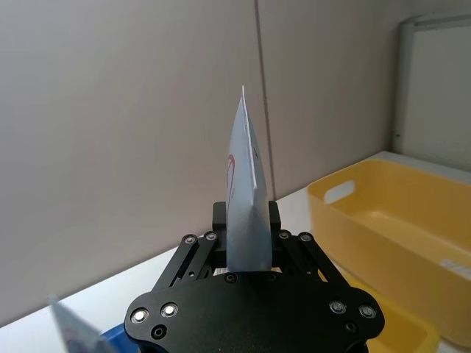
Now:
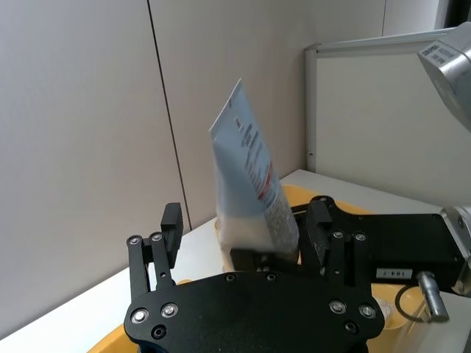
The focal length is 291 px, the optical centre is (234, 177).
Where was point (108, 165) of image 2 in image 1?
[211, 133]
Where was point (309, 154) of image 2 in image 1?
[396, 135]
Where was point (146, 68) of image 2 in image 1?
[249, 45]
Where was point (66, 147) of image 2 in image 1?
[181, 114]
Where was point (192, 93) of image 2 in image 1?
[286, 69]
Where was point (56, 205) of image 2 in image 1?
[170, 164]
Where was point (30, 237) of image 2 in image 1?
[151, 188]
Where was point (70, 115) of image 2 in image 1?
[186, 86]
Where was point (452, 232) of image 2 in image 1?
out of view
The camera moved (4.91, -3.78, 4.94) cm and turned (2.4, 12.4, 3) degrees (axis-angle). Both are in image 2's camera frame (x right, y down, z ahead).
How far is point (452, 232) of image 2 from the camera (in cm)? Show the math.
Same point in image 1: out of view, so can't triangulate
Depth by eye ≈ 17.7 cm
